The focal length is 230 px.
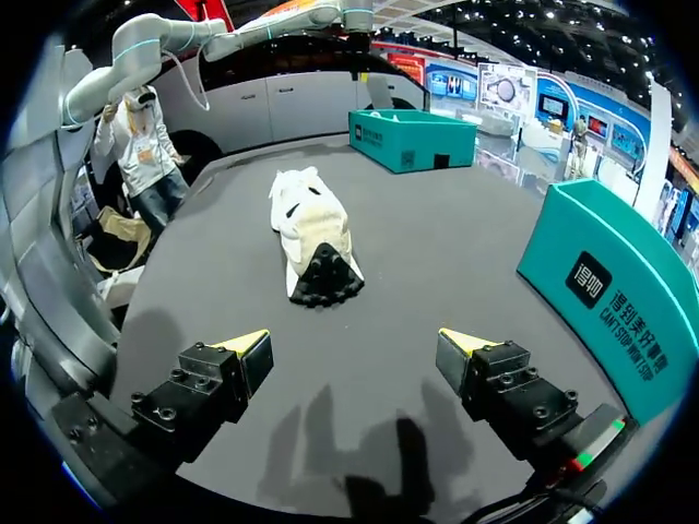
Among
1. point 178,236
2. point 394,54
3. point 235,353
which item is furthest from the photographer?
point 394,54

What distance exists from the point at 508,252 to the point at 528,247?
0.211ft

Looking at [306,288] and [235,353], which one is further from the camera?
[306,288]

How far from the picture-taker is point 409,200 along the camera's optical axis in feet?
1.518

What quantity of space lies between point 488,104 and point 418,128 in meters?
6.188

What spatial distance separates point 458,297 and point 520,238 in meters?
0.216

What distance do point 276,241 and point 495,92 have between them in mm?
6637

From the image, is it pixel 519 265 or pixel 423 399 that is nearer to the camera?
pixel 423 399

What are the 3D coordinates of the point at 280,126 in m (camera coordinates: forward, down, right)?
(2.224, -1.401, -0.833)

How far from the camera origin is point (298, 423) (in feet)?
0.512

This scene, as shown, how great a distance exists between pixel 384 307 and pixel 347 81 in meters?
2.825

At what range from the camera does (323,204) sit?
21.0cm

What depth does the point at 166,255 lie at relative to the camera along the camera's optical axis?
0.346m

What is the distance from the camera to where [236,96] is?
1829mm

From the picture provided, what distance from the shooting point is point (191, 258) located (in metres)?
0.340

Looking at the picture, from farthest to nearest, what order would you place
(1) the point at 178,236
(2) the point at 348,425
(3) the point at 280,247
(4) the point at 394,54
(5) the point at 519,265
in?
(4) the point at 394,54 > (1) the point at 178,236 > (3) the point at 280,247 > (5) the point at 519,265 > (2) the point at 348,425

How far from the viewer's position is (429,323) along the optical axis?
237 mm

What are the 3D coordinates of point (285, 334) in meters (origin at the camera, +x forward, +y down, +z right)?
(0.232, 0.090, -0.075)

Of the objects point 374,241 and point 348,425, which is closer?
point 348,425

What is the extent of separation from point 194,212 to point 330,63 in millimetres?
2649

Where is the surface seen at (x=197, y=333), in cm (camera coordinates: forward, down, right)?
(22.4, 10.1, -19.4)

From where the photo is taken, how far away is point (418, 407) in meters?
0.165

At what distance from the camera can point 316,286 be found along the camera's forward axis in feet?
0.801
